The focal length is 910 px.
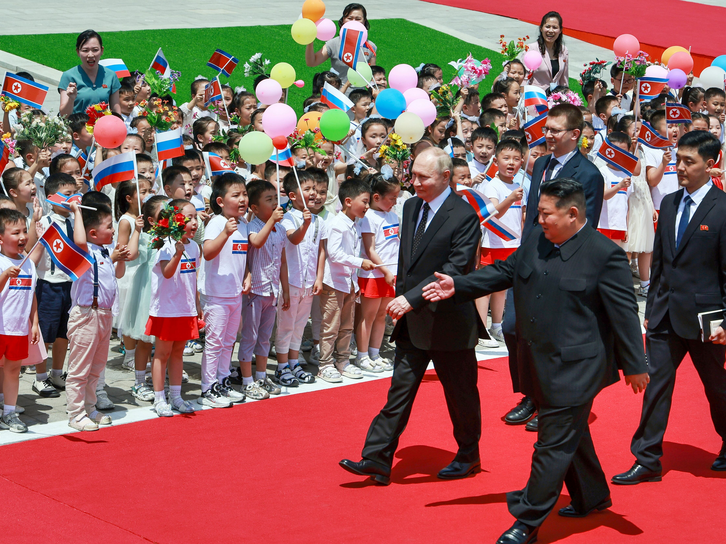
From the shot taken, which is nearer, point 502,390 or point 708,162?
point 708,162

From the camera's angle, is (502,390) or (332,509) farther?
(502,390)

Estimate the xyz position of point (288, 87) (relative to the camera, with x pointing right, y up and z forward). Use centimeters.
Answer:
(-118, 293, 1445)

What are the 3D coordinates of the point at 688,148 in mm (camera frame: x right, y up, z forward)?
(2246, 851, 6256)

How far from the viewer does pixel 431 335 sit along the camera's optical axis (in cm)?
600

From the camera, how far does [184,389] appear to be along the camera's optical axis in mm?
8146

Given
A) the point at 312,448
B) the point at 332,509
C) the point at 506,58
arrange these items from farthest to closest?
the point at 506,58 → the point at 312,448 → the point at 332,509

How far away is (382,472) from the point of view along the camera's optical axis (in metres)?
6.03

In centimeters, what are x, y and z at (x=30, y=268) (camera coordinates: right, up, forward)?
(-259, 3, 716)

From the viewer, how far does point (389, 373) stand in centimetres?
872

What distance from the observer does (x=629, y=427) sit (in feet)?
23.6

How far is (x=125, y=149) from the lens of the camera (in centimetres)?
914

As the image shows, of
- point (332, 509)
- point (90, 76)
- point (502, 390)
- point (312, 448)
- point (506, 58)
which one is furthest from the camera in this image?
point (506, 58)

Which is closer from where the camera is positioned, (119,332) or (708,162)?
(708,162)

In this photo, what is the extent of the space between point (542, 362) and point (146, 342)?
3837 mm

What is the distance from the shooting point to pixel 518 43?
42.8ft

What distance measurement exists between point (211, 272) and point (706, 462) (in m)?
4.17

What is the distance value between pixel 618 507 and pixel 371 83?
734cm

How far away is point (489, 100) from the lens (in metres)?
12.0

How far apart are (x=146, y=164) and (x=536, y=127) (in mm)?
3904

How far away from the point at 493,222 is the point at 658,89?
5.16 m

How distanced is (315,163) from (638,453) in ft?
14.6

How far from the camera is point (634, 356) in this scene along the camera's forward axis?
5.18 m
